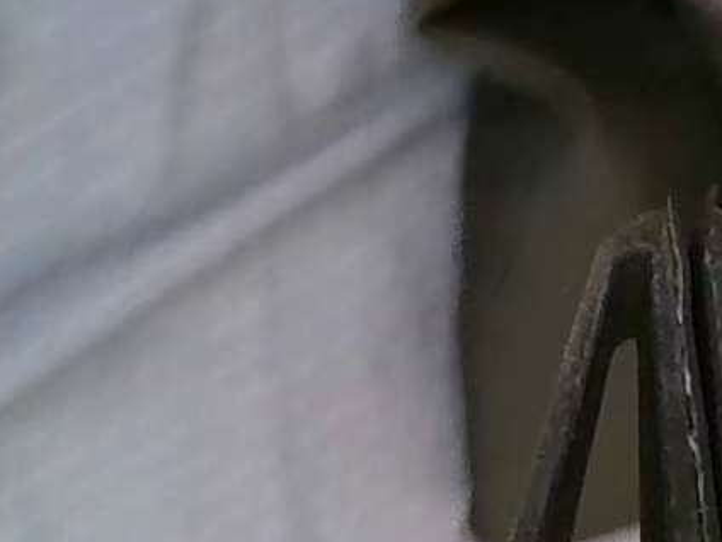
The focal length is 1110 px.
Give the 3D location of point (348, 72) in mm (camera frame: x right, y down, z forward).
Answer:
(-2, -41, 236)

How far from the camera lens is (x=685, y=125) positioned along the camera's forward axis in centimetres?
20.1

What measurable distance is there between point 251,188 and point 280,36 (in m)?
0.031

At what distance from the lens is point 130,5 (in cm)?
22.6

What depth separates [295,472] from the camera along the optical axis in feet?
0.814

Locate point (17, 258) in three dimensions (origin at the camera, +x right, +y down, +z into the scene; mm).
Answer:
(-63, -2, 227)

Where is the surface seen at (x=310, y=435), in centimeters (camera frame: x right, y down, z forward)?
(-1.0, 3.6, 24.6)

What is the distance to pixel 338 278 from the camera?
0.783 feet

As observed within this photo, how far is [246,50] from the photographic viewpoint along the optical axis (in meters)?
0.231

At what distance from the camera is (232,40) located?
23.0cm

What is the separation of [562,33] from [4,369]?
0.124 metres

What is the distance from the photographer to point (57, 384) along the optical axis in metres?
0.234

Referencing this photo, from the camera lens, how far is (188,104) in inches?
9.04

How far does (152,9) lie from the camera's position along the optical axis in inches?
8.91

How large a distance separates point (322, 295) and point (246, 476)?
4.3 centimetres

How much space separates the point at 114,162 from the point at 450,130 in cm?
6.7
